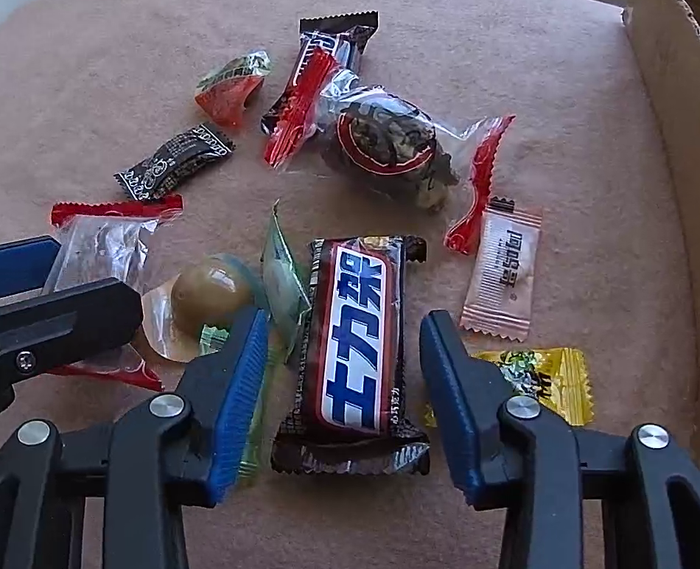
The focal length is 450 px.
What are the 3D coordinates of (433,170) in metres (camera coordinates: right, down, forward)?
(0.028, -0.037, 0.144)

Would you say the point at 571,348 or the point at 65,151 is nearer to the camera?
the point at 571,348

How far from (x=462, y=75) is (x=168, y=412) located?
0.617 feet

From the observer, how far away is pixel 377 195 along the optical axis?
0.543 ft

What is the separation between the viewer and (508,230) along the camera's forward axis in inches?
5.74

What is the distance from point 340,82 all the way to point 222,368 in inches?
4.43

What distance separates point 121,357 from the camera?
0.122 meters

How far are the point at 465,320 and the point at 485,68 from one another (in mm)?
129

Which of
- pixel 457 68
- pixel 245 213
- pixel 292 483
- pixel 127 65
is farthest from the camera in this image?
pixel 127 65

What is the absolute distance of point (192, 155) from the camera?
0.177 meters

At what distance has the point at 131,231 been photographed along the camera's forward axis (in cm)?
14.0

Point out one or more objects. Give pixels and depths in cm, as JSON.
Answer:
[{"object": "cardboard box", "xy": [698, 153], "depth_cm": 12.0}, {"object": "yellow candy", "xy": [543, 378], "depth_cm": 12.3}, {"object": "white sachet", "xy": [502, 275], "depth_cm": 13.9}]

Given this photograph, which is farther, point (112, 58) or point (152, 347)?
point (112, 58)

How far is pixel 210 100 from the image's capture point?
190 millimetres

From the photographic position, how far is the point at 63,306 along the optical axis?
97 mm

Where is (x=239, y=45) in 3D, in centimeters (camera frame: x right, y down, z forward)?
(-6.2, -13.2, 22.3)

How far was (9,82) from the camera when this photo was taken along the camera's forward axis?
25.0cm

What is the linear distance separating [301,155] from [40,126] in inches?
6.85
